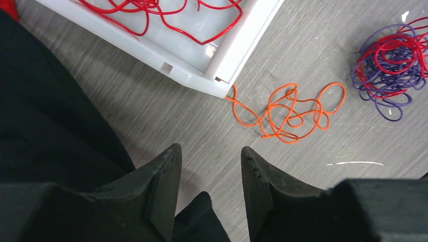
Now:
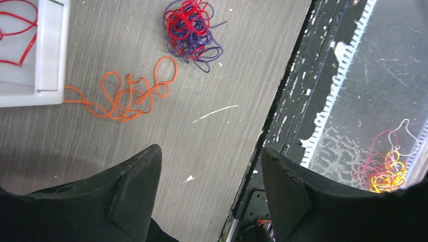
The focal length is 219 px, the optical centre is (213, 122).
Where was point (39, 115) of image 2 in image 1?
[185, 99]
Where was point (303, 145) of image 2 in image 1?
out of view
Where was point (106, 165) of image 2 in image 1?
[218, 176]
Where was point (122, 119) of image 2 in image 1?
[259, 134]
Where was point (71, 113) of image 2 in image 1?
[215, 108]
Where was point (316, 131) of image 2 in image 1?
out of view
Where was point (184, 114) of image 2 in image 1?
[323, 153]
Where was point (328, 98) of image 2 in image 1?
out of view
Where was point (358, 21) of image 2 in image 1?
out of view
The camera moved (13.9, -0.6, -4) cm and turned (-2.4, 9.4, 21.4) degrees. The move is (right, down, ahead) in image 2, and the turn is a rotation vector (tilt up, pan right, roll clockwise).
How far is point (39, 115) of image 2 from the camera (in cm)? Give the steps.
Match in image 1: (185, 99)
Lens distortion: small
Corrected for the turn = (185, 99) rotated by (2.4, -9.4, -21.4) degrees = (139, 108)
Parallax in x = 139 - 39 = 100 px
Pixels from centre = 139 - 213 = -74 px
Depth = (focal length × move right - pixels from centre × move ahead) / parallax = (219 × 13.9 - (-74) × (-4)) / 100 = (3044.1 - 296) / 100 = 2748.1 / 100 = 27.5 cm
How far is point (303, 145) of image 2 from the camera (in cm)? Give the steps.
Match in image 1: out of view, so can't triangulate
Depth ≈ 43.2 cm
